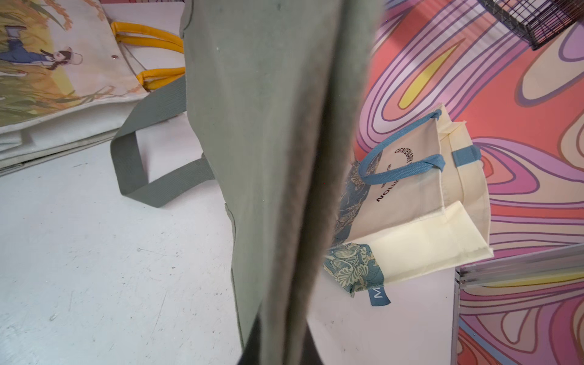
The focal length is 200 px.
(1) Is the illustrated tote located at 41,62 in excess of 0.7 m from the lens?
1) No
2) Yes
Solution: 1
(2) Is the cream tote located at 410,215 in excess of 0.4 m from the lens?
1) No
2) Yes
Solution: 1
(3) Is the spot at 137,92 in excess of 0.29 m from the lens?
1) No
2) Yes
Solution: 2
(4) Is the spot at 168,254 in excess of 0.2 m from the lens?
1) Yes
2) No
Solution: 1
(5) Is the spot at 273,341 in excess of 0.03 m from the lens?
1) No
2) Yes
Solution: 2
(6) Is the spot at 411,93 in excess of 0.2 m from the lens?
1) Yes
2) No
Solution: 1
